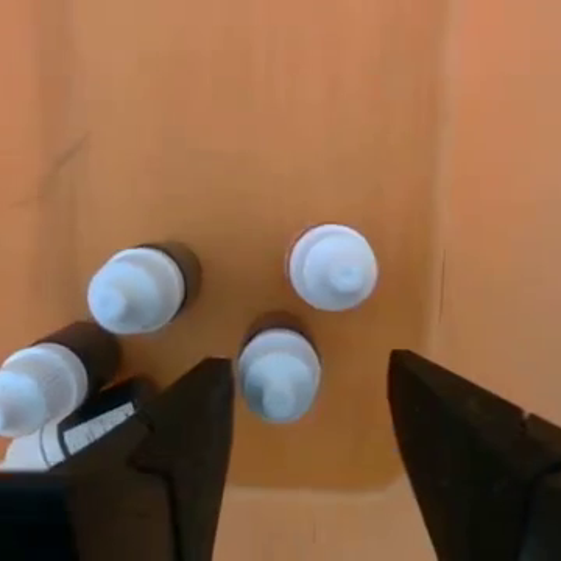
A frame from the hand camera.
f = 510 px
How wide must the gripper open to fit around the white cap at (332, 257) in centimeters? A rough figure will do. Just the number.

2

For this image, determine the depth of the bottle at (45, 379). Use centimeters. A rough figure will do. Just the number.

11

